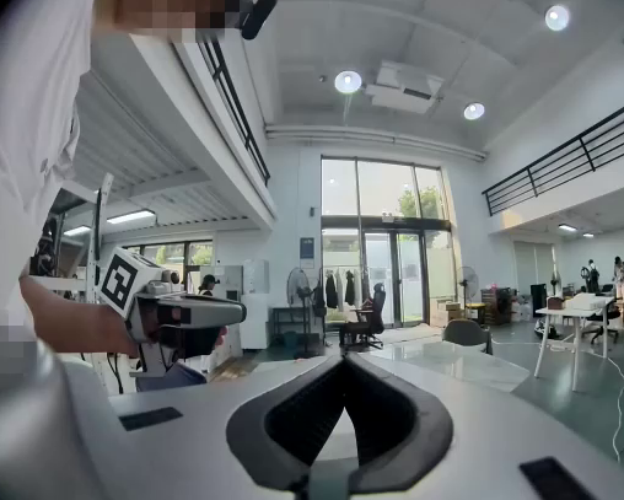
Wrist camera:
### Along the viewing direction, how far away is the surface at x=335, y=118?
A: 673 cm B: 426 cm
B

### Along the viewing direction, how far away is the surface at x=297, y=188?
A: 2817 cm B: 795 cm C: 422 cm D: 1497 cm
C

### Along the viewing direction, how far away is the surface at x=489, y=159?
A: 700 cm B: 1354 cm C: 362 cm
C

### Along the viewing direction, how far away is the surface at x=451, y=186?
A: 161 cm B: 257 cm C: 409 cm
C

